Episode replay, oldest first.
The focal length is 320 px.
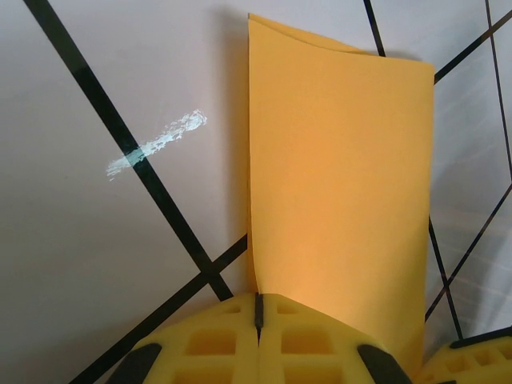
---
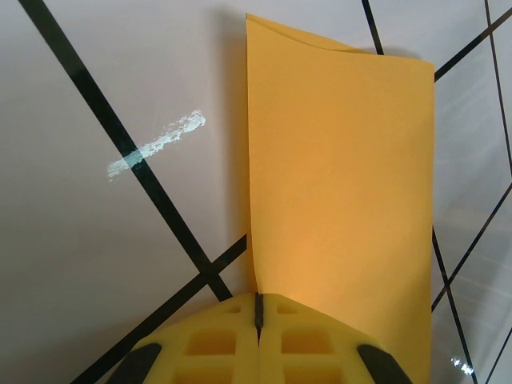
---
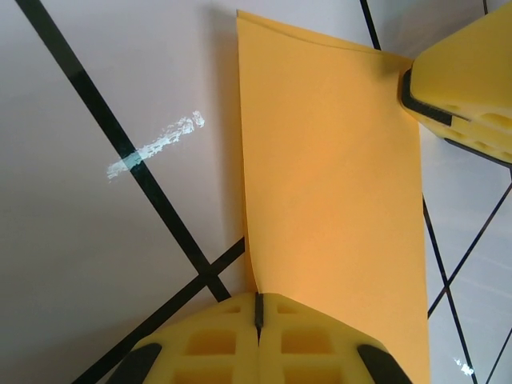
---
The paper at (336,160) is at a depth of 4 inches.
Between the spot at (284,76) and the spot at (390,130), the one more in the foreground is the spot at (284,76).
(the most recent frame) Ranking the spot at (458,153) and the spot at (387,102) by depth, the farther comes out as the spot at (458,153).
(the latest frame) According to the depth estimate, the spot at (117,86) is 3 inches from the camera.
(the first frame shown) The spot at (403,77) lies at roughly 5 inches from the camera.
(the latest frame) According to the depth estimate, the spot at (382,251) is 5 inches from the camera.
